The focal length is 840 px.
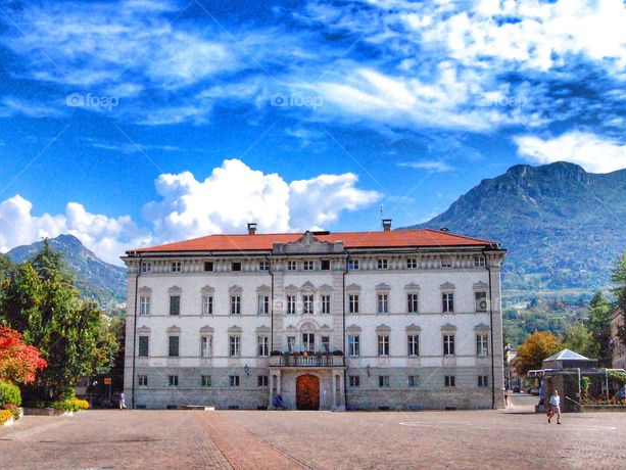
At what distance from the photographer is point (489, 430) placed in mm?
29875

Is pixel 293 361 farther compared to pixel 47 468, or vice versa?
pixel 293 361

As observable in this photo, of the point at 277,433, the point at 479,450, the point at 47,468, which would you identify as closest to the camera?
the point at 47,468

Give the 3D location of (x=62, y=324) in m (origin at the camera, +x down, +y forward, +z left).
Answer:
(5.21, 48.32, 14.58)

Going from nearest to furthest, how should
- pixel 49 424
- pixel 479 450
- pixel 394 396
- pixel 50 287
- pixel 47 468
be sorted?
pixel 47 468, pixel 479 450, pixel 49 424, pixel 50 287, pixel 394 396

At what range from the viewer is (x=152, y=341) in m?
60.7

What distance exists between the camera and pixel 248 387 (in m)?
59.6

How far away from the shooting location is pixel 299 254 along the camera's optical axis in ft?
199

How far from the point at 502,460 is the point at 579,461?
1.57m

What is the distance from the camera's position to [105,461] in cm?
1830

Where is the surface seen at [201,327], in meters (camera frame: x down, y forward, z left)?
(6.70, 60.49, 8.07)

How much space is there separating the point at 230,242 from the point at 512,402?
107ft

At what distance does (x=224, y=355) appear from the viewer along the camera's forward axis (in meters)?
60.2

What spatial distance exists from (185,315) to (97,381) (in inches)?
500

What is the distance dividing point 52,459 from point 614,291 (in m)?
70.6

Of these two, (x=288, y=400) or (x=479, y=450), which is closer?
(x=479, y=450)

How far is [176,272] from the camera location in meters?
61.3

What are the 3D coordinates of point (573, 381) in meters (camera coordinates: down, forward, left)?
(8.20, 47.58, -14.54)

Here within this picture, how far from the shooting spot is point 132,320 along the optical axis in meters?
60.9

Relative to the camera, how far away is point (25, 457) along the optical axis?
1944cm

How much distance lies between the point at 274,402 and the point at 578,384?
68.7 feet

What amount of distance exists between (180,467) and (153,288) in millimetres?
45097

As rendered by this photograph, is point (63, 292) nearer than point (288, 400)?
Yes
